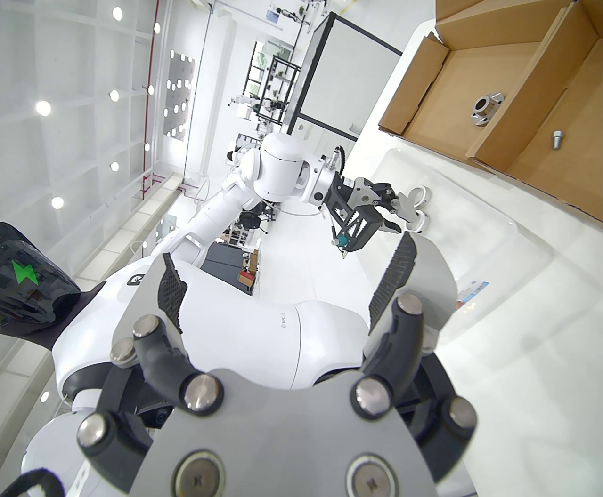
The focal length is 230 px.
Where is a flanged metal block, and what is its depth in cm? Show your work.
Pixel: (484, 108)
Opposite edges: (474, 123), (495, 93)
Apparent span = √((495 - 474)² + (123 - 93)²) = 37 px
Physical span ≈ 5.6 cm
Distance from the camera = focal length × physical span / apparent span = 230 × 5.6 / 37 = 34.8 cm
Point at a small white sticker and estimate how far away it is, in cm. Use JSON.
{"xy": [474, 289], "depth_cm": 31.0}
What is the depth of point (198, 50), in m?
5.589
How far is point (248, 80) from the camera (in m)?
5.790
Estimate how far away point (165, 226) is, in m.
6.648
